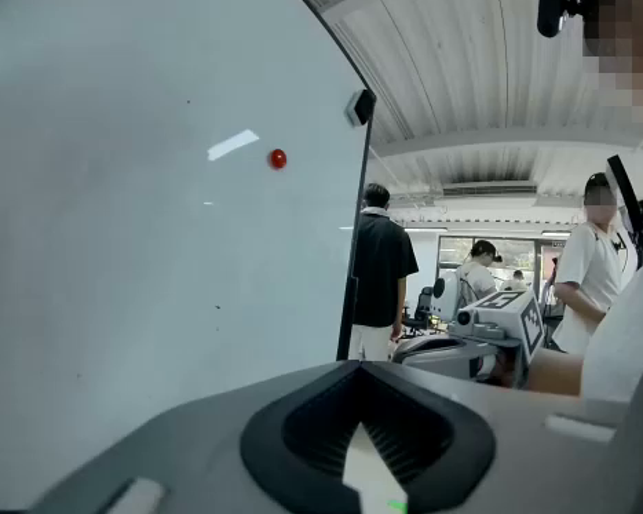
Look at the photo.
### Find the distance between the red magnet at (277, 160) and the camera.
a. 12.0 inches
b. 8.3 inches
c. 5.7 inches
a

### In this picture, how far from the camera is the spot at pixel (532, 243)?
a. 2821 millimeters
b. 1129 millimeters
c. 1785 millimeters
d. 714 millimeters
a

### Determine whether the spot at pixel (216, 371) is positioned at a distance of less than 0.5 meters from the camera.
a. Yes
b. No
a

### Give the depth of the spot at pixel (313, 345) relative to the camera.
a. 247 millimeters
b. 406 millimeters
b

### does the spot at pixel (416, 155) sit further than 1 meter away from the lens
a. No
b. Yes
b

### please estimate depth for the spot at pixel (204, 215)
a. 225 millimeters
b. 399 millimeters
a

